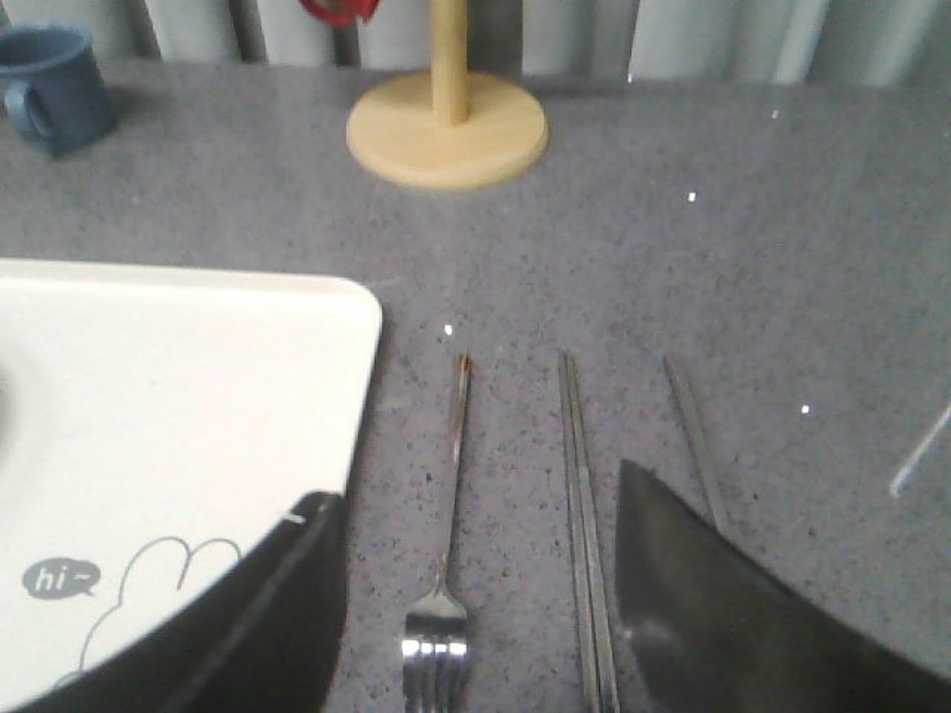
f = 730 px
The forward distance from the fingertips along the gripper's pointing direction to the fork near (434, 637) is 132mm.
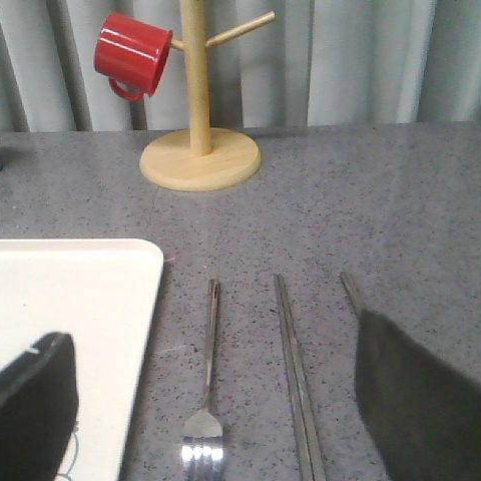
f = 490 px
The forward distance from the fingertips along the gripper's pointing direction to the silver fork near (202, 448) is 137mm.
